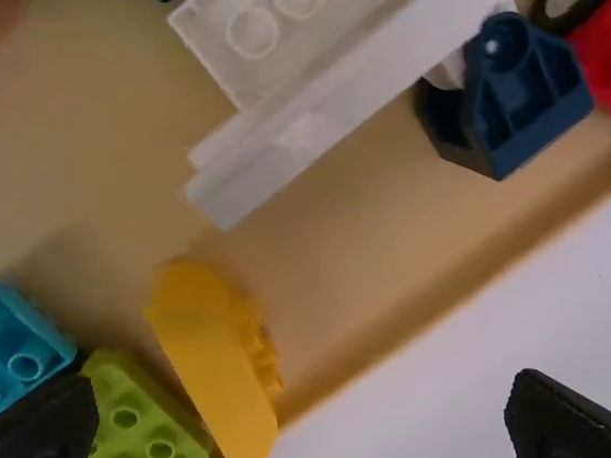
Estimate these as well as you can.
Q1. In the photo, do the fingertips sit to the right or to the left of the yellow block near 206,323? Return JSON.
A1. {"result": "right"}

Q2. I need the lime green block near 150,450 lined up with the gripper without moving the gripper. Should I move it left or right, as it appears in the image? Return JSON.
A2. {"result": "right"}

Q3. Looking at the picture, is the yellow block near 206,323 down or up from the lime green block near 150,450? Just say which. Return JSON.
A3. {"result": "up"}

